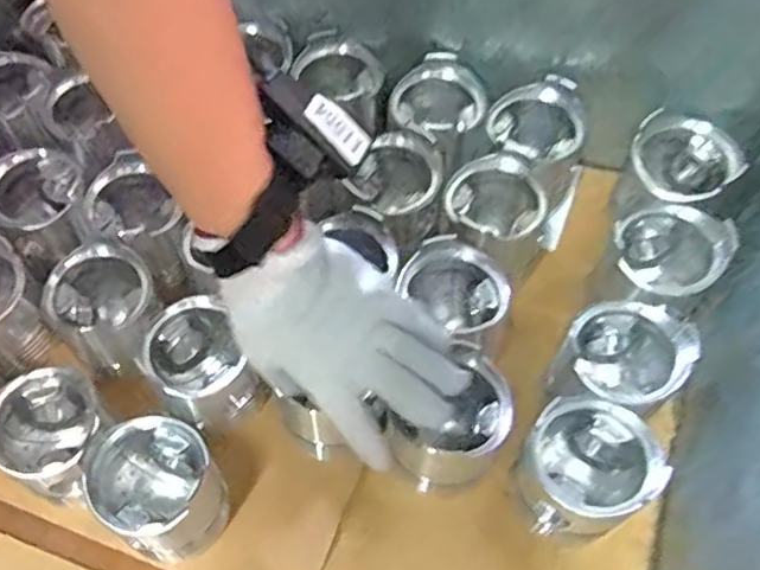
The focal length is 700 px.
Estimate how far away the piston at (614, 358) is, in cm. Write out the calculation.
Opposite edges: (561, 341), (693, 370)
Actual size ~ 9.9 cm
Size in pixels = sqrt((693 - 561)**2 + (370 - 341)**2) = 135 px
Depth = focal length * actual size / size in pixels = 700 * 9.9 / 135 = 51.3 cm
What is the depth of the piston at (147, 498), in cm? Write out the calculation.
Opposite edges: (82, 488), (229, 489)
Actual size ~ 10.4 cm
Size in pixels = sqrt((229 - 82)**2 + (489 - 488)**2) = 147 px
Depth = focal length * actual size / size in pixels = 700 * 10.4 / 147 = 49.5 cm
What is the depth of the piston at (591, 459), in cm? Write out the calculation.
Opposite edges: (512, 472), (672, 472)
Actual size ~ 11.1 cm
Size in pixels = 672 - 512 = 160 px
Depth = focal length * actual size / size in pixels = 700 * 11.1 / 160 = 48.6 cm
